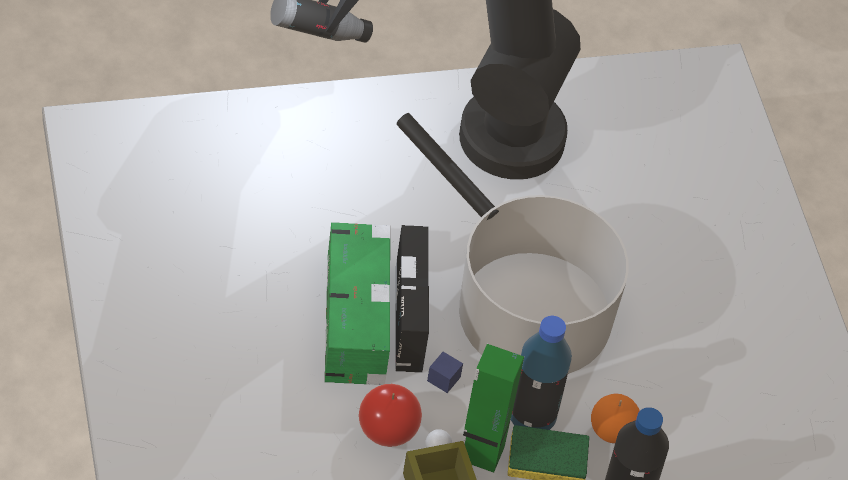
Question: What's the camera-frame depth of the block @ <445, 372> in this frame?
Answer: 3.1 m

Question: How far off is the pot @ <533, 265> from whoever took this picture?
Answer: 3.2 m

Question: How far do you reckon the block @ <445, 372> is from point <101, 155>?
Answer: 0.6 m

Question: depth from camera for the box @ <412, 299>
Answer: 3.1 m

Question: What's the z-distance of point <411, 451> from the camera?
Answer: 3.0 m

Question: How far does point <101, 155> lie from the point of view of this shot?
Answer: 3.3 m

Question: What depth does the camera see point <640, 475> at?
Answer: 2.9 m

